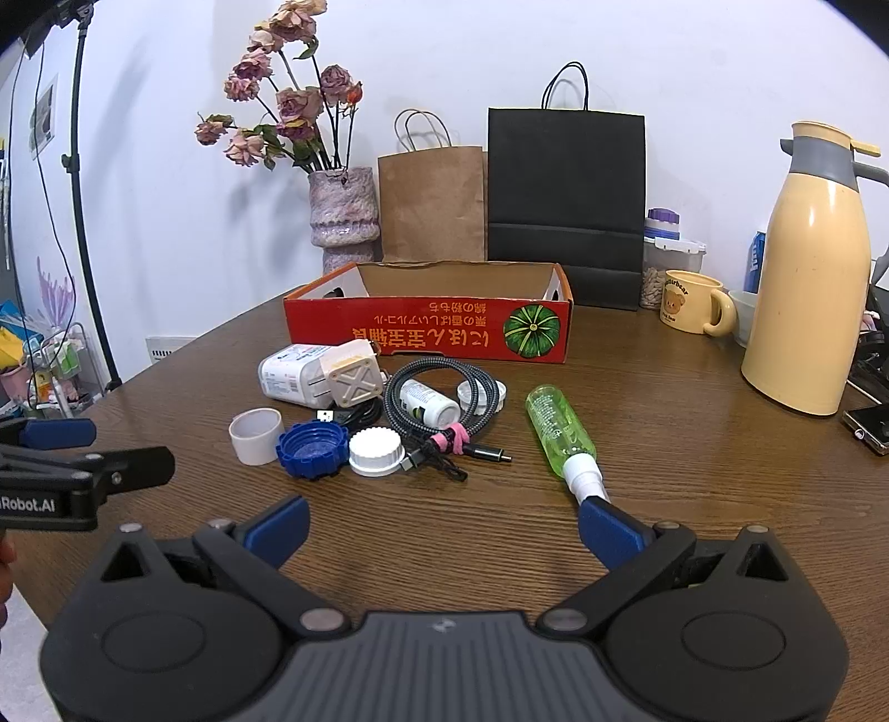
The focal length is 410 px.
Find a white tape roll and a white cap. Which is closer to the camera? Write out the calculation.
White tape roll: pixel (254, 432), depth ≈ 31.5 cm
White cap: pixel (375, 450), depth ≈ 28.2 cm
Comparison: 28.2 < 31.5
Answer: white cap
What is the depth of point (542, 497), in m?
0.257
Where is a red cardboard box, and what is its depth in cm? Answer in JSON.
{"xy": [495, 309], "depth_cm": 41.6}
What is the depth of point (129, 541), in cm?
6.6
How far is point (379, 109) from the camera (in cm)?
66.6
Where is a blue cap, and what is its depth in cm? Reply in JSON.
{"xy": [313, 450], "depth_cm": 29.5}
